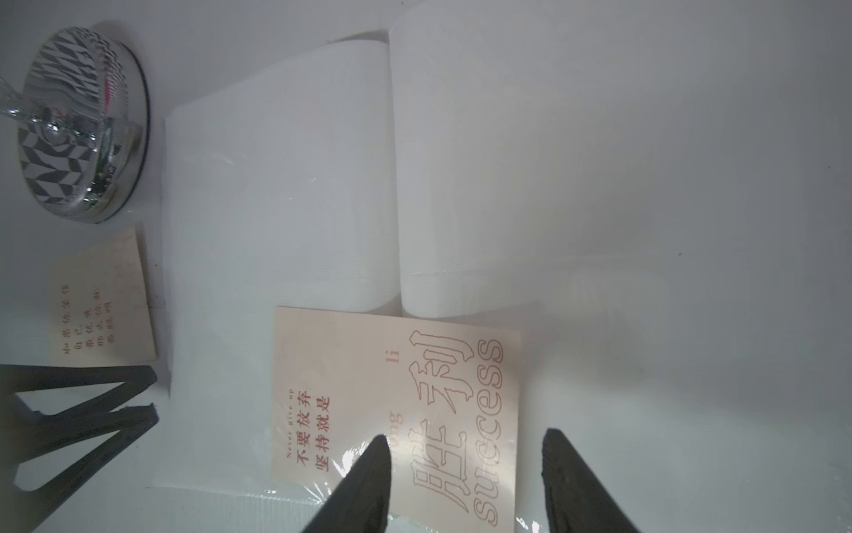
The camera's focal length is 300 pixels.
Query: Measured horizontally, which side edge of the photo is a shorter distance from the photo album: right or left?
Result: left
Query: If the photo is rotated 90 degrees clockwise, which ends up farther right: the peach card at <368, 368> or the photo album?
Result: the photo album
